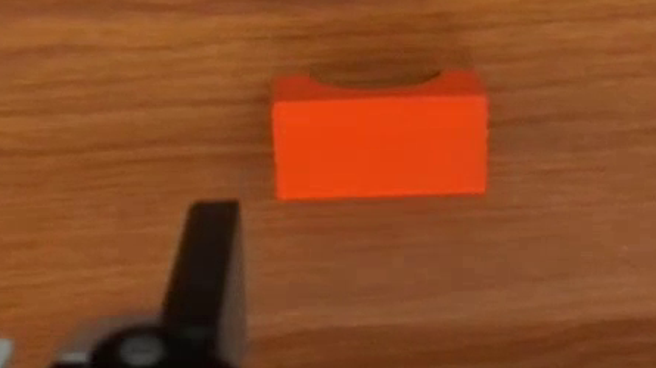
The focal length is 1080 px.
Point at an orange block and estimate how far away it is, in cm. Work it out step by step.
Location: (366, 142)
Opposite edges: (273, 138), (487, 132)
Size in pixels = √((487 - 273)² + (138 - 132)²) = 214 px
Physical size ≈ 6.1 cm
Distance = focal length · physical size / size in pixels = 1080 · 6.1 / 214 = 30.8 cm
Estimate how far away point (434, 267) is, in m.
0.351
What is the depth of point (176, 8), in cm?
32.8
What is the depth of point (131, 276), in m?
0.353
